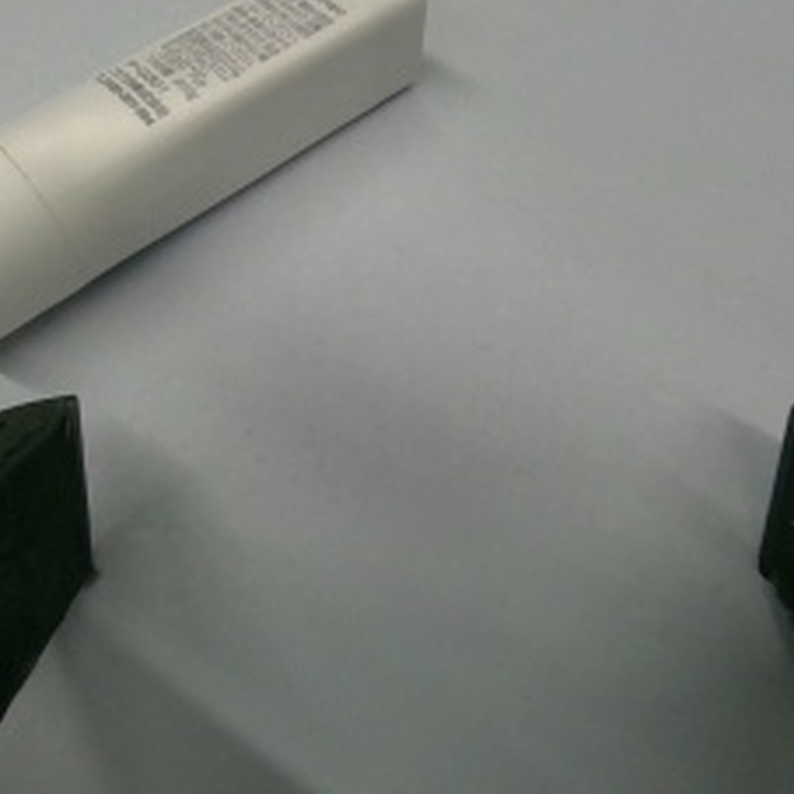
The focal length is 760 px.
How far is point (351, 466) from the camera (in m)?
0.104
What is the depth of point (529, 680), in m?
0.092
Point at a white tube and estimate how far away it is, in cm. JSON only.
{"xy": [19, 218], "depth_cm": 9.8}
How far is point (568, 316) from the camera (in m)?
0.116
